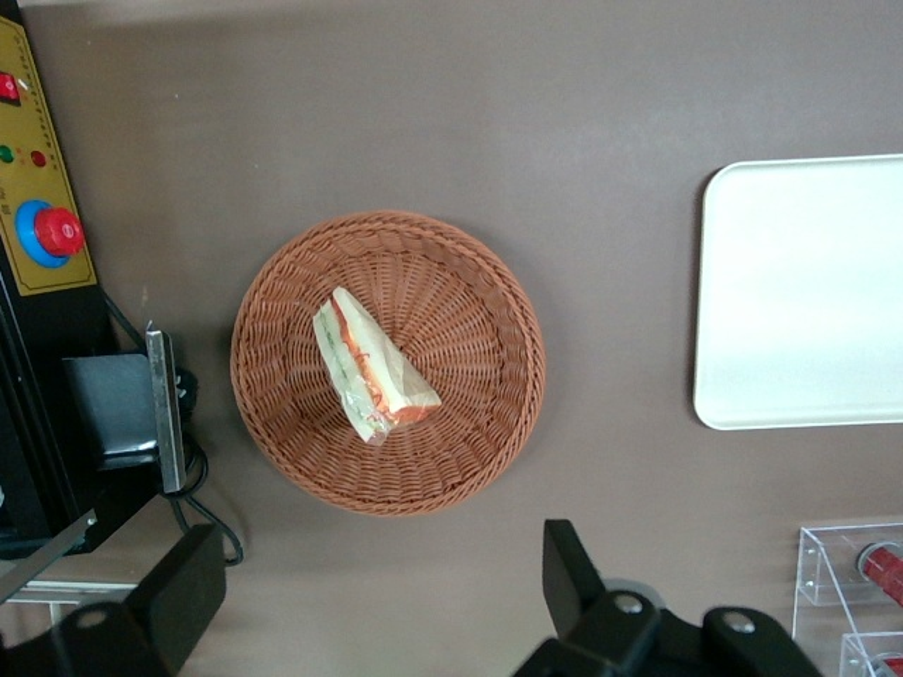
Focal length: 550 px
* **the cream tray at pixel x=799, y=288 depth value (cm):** 53.6
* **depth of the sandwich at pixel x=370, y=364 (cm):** 46.5
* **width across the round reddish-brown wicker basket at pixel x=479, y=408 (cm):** 29.2
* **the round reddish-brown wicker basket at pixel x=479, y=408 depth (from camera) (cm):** 56.1
